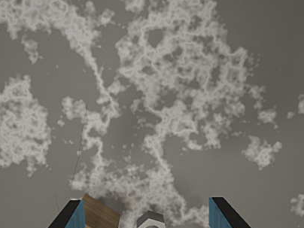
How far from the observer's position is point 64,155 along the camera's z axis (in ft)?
0.591

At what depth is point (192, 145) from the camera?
0.187 m

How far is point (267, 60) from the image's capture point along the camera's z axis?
0.186 metres

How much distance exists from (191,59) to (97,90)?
0.088 metres

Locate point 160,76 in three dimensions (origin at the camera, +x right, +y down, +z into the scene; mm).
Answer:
(7, -33, 181)

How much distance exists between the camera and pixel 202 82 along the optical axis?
7.24 inches

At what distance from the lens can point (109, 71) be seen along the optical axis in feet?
0.583

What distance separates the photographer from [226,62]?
0.184 metres

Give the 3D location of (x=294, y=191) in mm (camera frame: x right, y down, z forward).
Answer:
(133, 73, 197)

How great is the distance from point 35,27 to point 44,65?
3.4 centimetres

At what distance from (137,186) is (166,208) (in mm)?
35

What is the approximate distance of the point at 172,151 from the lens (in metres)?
0.187

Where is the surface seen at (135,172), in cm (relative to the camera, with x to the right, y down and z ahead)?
(-1.5, 5.5, 18.6)

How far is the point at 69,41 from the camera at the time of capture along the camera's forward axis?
0.173 metres

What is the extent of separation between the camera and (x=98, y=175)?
18.4cm
